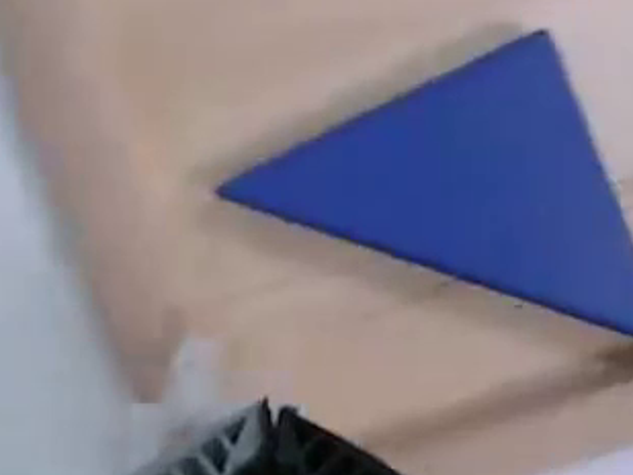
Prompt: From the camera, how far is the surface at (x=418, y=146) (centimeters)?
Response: Estimated at 12.8 centimeters.

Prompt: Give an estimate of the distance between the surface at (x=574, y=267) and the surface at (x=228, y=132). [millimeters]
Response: I'd say 52 millimeters.

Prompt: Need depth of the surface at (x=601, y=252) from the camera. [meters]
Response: Roughly 0.130 meters from the viewpoint.

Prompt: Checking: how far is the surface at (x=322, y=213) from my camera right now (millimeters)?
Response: Close to 130 millimeters.

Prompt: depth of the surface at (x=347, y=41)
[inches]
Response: About 5.0 inches from the camera.

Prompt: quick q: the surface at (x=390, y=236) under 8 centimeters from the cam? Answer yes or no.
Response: No.

